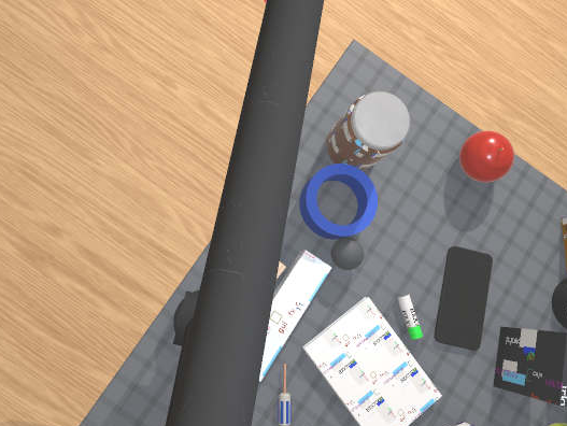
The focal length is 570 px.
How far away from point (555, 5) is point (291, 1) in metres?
1.830

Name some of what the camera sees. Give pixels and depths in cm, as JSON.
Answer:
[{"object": "screwdriver", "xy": [284, 405], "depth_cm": 80.6}, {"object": "jar", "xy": [369, 130], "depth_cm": 75.5}, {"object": "box", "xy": [292, 302], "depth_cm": 80.8}]

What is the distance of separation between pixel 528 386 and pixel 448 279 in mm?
183

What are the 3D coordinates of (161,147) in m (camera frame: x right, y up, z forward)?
(-0.363, 0.194, 1.679)

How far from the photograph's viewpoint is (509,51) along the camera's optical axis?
6.310ft

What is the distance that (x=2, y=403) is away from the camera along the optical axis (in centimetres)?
150.6

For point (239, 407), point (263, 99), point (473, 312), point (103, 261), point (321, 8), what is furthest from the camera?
point (103, 261)

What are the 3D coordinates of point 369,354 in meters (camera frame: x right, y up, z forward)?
(0.125, -0.207, 0.838)

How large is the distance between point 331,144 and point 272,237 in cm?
47.4

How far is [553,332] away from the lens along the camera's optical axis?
768mm

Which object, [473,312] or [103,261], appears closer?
[473,312]

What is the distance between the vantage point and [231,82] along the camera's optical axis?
5.724ft

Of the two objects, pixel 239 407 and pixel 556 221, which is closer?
pixel 239 407

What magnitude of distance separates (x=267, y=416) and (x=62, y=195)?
3.475 ft

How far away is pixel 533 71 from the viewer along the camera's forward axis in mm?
1927

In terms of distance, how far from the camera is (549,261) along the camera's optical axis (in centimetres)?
92.5

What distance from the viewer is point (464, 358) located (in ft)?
2.880

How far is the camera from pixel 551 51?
1950 millimetres
